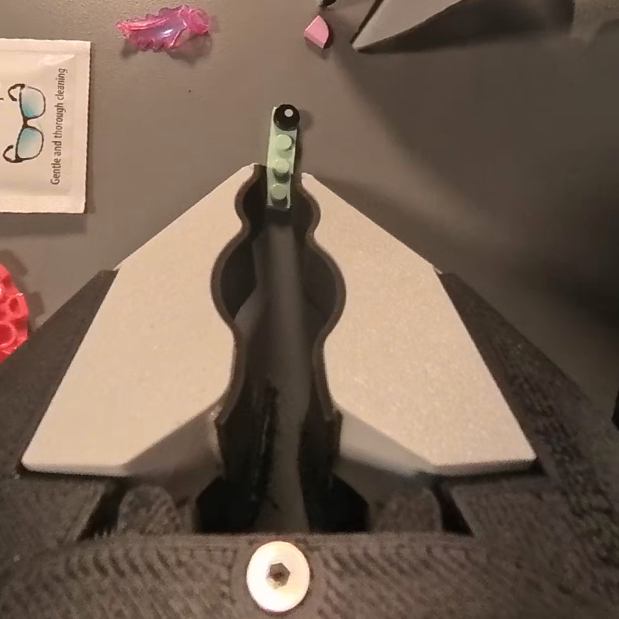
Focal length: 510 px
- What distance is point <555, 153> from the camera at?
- About 175 mm.
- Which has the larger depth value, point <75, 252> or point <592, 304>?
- Point <592, 304>.
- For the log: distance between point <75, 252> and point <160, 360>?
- About 73 mm.
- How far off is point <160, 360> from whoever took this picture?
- About 79 mm.
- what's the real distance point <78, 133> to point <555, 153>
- About 156 mm.
